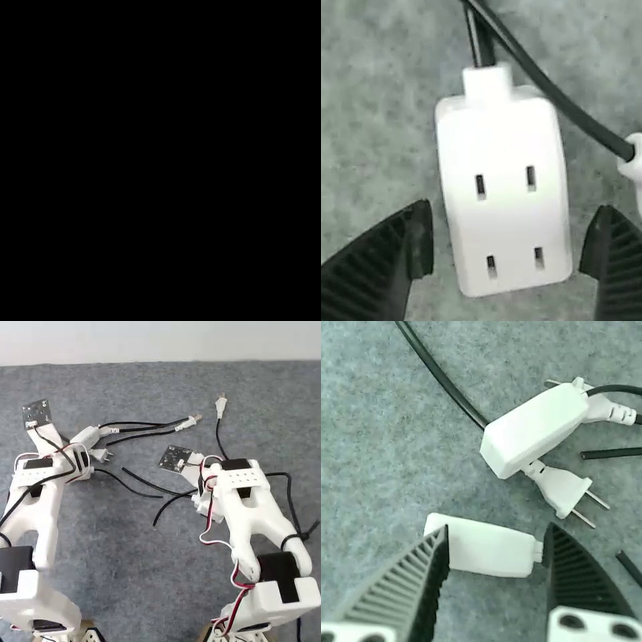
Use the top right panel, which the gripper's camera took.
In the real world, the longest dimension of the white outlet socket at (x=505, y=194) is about 0.058 metres.
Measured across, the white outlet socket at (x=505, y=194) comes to 0.030 metres.
